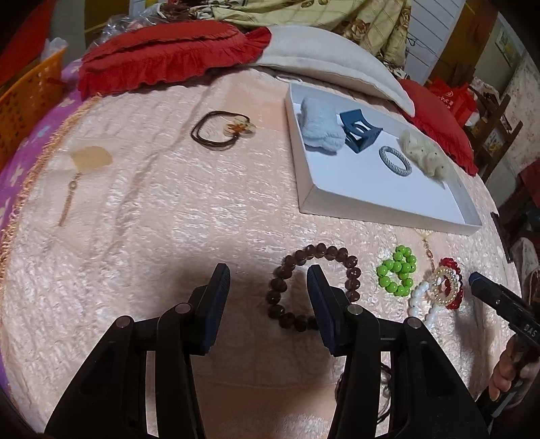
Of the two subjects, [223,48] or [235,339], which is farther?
[223,48]

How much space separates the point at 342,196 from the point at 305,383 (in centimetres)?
13.5

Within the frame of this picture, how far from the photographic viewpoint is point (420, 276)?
16.5cm

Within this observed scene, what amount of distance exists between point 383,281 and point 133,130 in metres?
0.30

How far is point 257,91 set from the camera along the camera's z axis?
27.3 centimetres

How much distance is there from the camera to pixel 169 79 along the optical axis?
0.744 ft

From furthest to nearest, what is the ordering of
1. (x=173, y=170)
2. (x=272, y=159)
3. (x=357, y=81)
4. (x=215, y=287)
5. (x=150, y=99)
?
1. (x=357, y=81)
2. (x=150, y=99)
3. (x=272, y=159)
4. (x=173, y=170)
5. (x=215, y=287)

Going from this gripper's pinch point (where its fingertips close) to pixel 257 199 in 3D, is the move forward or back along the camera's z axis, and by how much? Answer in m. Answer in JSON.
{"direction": "forward", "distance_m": 0.039}

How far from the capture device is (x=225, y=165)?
7.13 inches

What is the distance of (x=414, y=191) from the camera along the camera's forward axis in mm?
231

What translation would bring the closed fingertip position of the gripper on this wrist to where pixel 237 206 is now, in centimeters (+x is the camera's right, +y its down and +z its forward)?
(-2.3, -4.7, 3.1)

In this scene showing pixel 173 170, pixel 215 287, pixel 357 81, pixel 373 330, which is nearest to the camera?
pixel 373 330

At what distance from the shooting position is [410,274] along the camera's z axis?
16.4 centimetres

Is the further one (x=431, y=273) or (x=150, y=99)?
(x=150, y=99)

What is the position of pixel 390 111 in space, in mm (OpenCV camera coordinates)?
(292, -259, 378)

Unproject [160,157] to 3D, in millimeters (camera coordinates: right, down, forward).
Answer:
(-99, -59, 169)

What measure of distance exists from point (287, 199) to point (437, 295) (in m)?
0.19

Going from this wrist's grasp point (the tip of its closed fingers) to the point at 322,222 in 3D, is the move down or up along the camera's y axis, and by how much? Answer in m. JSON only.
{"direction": "up", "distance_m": 0.034}

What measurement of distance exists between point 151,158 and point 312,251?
0.17 metres

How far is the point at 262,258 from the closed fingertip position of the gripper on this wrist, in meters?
0.02

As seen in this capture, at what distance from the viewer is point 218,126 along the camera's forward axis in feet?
0.66

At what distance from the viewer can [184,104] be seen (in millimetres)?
227

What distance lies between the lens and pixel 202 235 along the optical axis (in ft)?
0.47

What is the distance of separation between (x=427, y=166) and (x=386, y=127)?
0.334ft

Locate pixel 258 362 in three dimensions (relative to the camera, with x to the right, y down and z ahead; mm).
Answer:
(-5, 87, 106)

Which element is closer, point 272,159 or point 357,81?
point 272,159

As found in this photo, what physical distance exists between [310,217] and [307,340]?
3.80 inches
